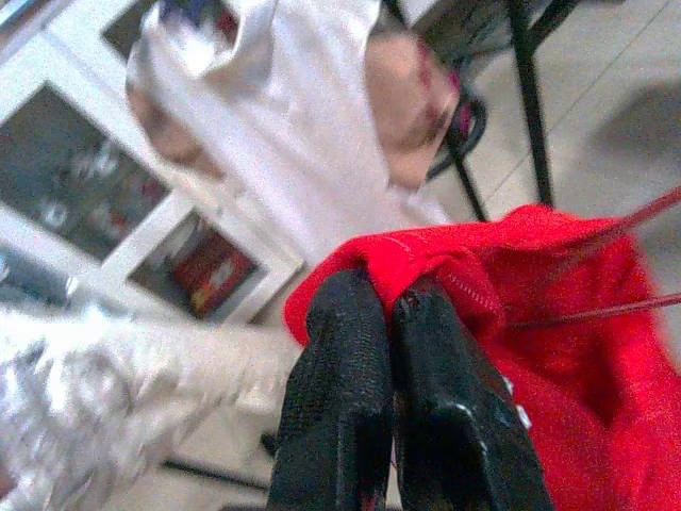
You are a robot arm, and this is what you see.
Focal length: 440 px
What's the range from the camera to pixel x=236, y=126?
Pixel x=236, y=126 has a depth from the camera of 50.2 cm.
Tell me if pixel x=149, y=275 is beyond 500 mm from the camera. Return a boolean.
true
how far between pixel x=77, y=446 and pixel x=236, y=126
The estimated distance from pixel x=236, y=126 to pixel x=77, y=446 is 37.4 cm.
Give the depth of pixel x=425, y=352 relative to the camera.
Along the camera's viewing axis, pixel x=425, y=352 is 6.5 cm out.
